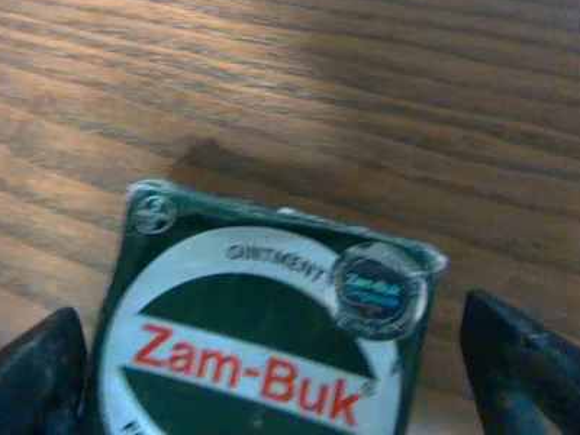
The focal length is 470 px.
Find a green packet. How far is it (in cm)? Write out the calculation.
Pixel: (270, 299)
Edges: (104, 302), (417, 371)
Apparent size = √((417 - 104)² + (371 - 302)²) = 321 px
Actual size ≈ 5.9 cm
Distance = focal length · actual size / apparent size = 470 · 5.9 / 321 = 8.6 cm
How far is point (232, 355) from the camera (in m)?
0.084
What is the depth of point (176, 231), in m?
0.091
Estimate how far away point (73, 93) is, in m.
0.127
